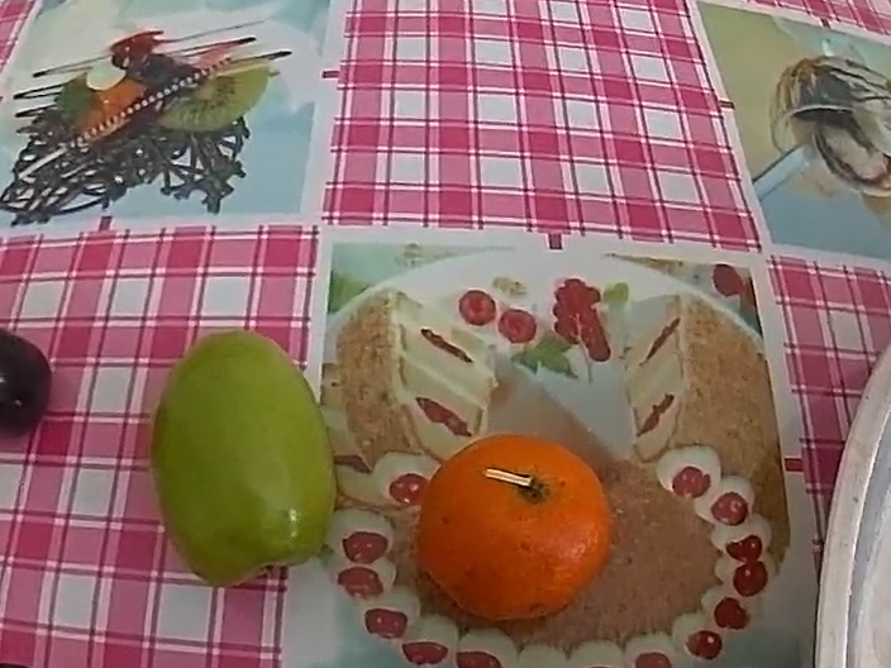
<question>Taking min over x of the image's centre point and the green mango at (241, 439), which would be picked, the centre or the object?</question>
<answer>the object</answer>
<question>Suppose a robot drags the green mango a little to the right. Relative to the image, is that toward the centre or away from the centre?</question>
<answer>toward the centre</answer>
